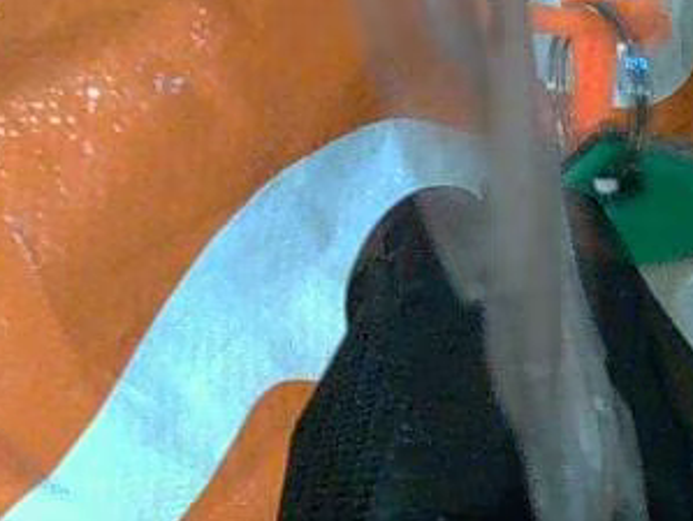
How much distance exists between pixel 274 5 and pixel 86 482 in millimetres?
116

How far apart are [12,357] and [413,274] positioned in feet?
0.51

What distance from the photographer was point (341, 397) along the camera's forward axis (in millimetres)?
67

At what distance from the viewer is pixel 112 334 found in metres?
0.21

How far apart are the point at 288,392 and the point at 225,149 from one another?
0.201ft

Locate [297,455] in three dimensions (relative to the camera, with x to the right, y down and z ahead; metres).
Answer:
(-0.003, 0.013, 0.067)

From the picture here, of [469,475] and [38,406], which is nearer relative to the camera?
[469,475]

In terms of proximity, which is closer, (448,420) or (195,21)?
(448,420)

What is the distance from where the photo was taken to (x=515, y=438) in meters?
0.06

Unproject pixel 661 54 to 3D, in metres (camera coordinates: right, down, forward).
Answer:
(0.091, -0.059, 0.263)

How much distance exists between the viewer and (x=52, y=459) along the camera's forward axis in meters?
0.22

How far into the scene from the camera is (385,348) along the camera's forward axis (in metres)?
0.07

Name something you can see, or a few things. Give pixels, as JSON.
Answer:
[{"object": "clear hook", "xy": [522, 204]}]

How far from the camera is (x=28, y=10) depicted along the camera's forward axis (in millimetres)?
182

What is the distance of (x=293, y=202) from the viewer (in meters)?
0.21

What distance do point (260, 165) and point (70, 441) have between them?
0.244 ft

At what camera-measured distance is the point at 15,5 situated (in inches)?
7.12
